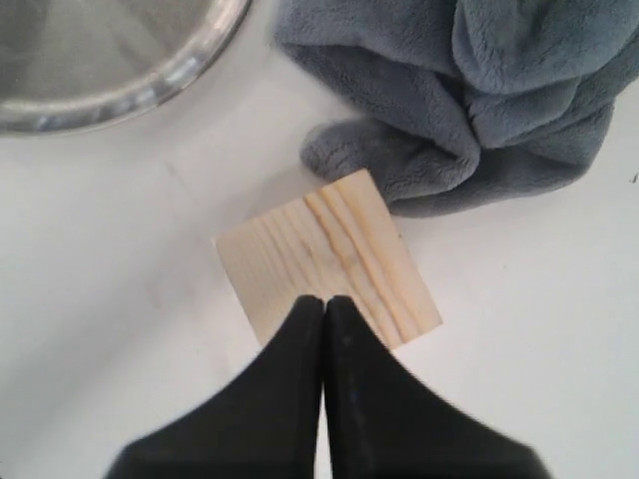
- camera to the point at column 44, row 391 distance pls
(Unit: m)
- About 0.286 m.
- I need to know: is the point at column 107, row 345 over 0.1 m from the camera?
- Yes.
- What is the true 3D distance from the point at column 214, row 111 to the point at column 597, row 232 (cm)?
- About 25.8 cm.
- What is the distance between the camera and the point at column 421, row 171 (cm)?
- About 28.0 cm.
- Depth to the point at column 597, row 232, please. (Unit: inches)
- About 12.8 in.
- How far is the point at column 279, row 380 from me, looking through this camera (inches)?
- About 3.1 in.
